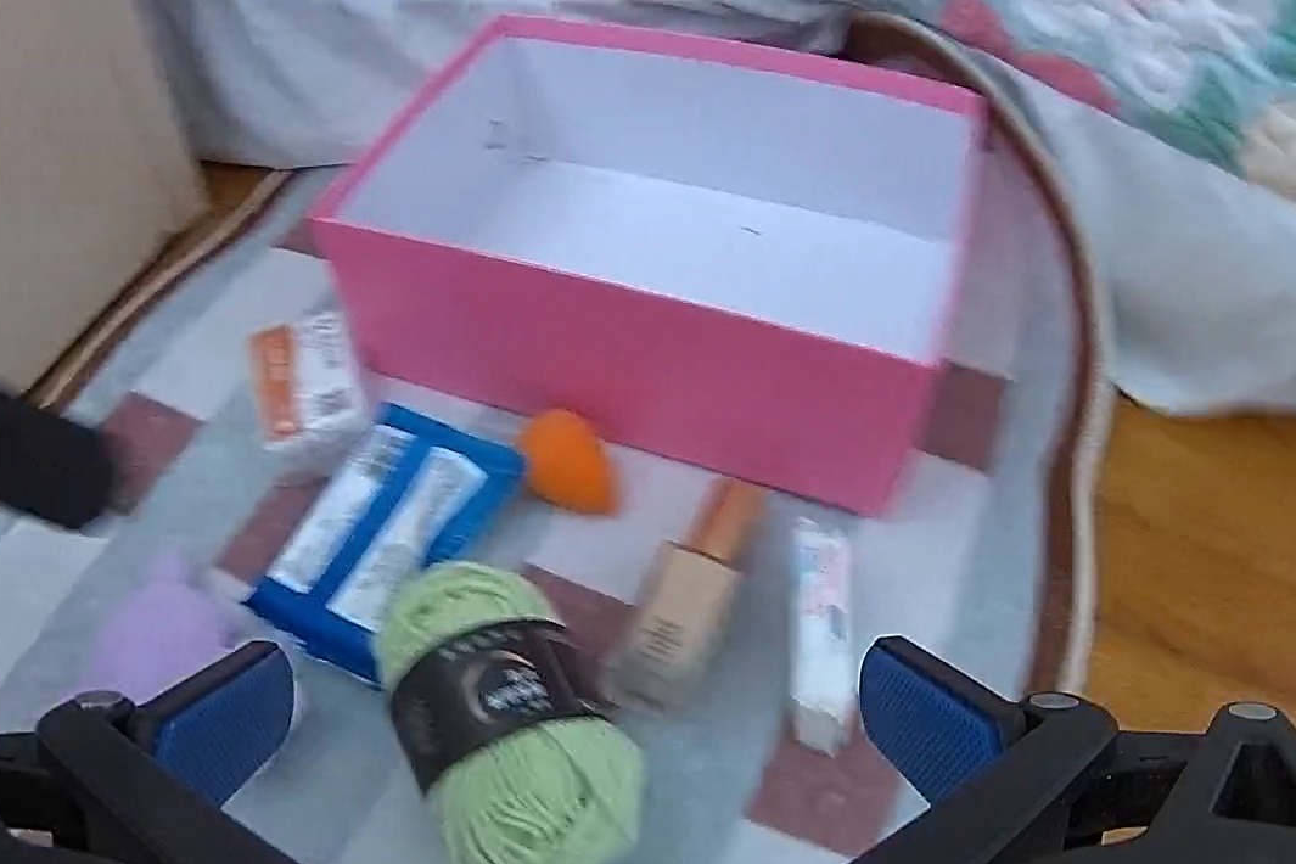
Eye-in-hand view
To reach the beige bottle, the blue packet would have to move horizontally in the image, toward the right.
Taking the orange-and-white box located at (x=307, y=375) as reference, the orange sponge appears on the right side in the photo.
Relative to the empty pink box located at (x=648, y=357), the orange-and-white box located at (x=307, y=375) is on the left in the image.
